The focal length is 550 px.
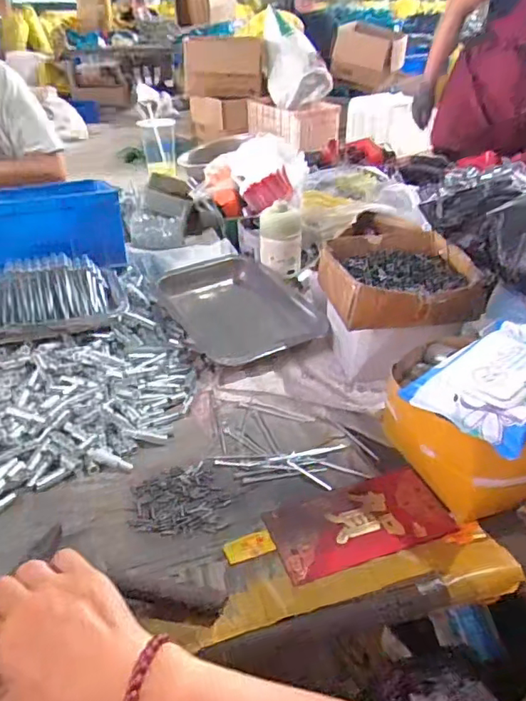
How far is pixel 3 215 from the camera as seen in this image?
2.689 ft

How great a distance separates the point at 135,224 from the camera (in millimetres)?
1144

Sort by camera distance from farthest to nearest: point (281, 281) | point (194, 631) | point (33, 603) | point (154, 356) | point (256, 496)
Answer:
1. point (281, 281)
2. point (154, 356)
3. point (256, 496)
4. point (194, 631)
5. point (33, 603)

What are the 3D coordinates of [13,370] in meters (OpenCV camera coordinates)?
(-0.307, 0.024, 0.673)

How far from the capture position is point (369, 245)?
75.0 cm

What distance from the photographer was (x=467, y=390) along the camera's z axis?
0.487 meters

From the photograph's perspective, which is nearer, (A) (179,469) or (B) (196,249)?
(A) (179,469)

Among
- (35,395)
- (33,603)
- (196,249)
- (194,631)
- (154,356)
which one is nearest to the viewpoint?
(33,603)

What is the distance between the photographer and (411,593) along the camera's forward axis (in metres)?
0.457

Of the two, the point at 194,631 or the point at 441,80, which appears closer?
the point at 194,631

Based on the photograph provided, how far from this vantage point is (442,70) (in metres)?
1.686

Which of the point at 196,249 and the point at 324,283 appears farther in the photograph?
the point at 196,249

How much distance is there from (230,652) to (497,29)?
1.809 meters

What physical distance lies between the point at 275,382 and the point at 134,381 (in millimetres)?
179

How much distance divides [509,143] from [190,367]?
4.736 ft

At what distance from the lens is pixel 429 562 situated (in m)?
0.473

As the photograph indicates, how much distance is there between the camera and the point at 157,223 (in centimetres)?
116.0

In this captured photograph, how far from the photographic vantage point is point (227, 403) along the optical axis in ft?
2.249

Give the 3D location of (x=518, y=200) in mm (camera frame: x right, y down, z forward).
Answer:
(331, -194, 710)

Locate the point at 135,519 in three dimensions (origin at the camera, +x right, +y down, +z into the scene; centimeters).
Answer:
(-12.3, 16.2, 52.4)

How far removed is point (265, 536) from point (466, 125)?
1628 mm

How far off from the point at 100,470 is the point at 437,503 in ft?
1.135

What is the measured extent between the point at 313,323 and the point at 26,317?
39.8cm
